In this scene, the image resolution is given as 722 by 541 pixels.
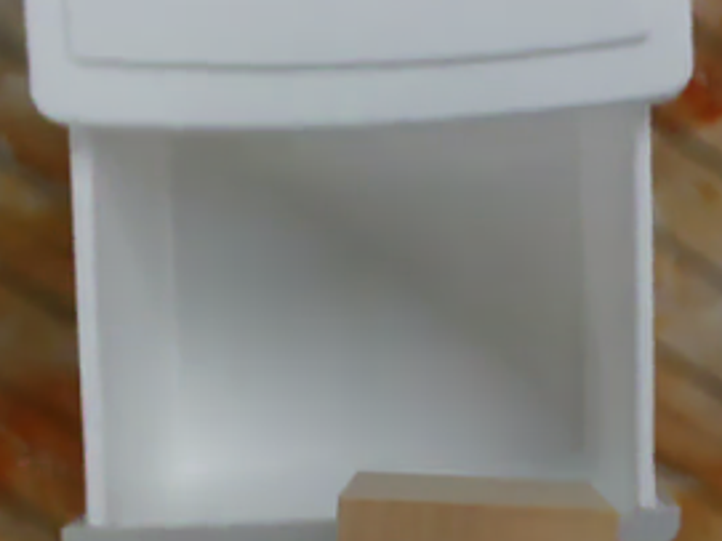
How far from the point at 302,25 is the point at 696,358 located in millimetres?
269

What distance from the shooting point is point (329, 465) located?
41.6 centimetres

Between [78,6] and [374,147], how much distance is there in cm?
12.3

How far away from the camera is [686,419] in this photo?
0.507 metres

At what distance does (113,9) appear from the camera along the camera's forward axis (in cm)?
31.5

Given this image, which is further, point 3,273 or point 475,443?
point 3,273

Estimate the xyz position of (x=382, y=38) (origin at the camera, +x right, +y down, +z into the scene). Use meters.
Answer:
(0.006, -0.059, 0.312)

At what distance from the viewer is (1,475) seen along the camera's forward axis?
20.54 inches

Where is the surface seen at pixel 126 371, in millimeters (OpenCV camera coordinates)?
(-68, 30, 359)

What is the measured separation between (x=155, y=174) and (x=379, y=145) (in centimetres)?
7.4

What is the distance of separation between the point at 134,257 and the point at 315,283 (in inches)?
2.70

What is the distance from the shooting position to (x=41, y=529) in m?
0.521

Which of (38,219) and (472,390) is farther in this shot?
(38,219)

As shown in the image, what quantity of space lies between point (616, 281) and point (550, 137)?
0.074 metres

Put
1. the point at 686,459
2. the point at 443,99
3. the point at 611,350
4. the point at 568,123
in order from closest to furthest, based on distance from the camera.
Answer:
the point at 443,99 → the point at 611,350 → the point at 568,123 → the point at 686,459

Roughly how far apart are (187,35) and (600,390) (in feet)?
0.546

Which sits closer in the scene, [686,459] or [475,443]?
[475,443]

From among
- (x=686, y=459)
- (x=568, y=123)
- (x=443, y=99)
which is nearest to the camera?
(x=443, y=99)

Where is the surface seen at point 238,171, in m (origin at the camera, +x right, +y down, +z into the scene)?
(-0.041, -0.033, 0.413)

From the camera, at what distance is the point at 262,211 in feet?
1.357

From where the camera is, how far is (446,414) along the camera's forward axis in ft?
1.358

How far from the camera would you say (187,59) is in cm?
31.5

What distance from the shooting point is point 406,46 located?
312 mm
